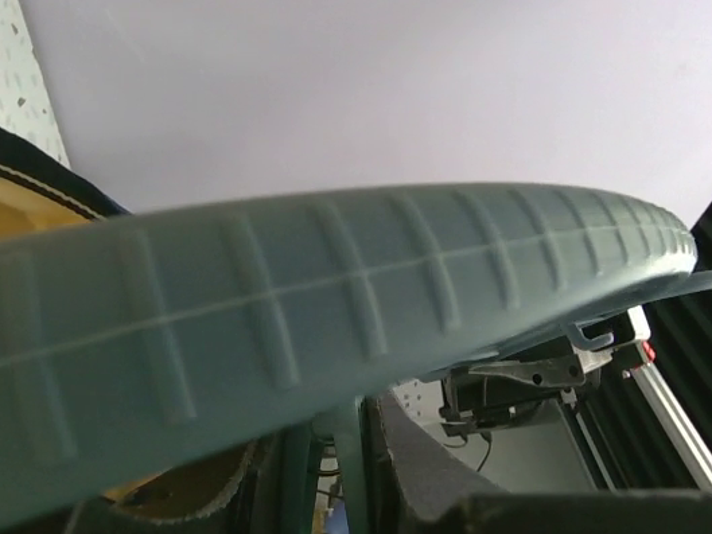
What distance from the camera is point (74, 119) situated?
61.8 centimetres

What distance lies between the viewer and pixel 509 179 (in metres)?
0.743

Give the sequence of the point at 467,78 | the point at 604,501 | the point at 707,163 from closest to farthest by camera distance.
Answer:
the point at 604,501
the point at 467,78
the point at 707,163

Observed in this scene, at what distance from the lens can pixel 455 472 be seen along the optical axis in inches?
3.05

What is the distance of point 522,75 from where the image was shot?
639mm

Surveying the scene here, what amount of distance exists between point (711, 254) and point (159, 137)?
2209 millimetres

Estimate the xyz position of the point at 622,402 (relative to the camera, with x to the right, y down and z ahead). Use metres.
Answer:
(1.297, 0.661, 2.487)

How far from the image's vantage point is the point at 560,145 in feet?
2.343

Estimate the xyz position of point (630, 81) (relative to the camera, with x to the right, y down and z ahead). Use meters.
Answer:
(0.344, -0.232, 0.658)

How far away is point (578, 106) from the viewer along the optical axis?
67.5cm

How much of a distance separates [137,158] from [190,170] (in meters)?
0.063

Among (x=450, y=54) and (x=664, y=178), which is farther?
(x=664, y=178)

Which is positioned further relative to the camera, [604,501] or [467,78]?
[467,78]

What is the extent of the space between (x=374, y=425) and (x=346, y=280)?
45 mm

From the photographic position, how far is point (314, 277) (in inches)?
2.65

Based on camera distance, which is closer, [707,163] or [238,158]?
[238,158]

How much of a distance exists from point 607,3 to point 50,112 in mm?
635

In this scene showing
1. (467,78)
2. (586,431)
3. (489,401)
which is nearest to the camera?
(489,401)

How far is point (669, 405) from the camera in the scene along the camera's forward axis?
845 millimetres

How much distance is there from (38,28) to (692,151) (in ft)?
2.736

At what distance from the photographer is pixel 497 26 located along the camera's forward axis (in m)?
0.596

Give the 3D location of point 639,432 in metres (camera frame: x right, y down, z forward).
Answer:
(1.331, 0.775, 2.383)

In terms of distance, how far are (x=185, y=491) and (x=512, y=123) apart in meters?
0.685
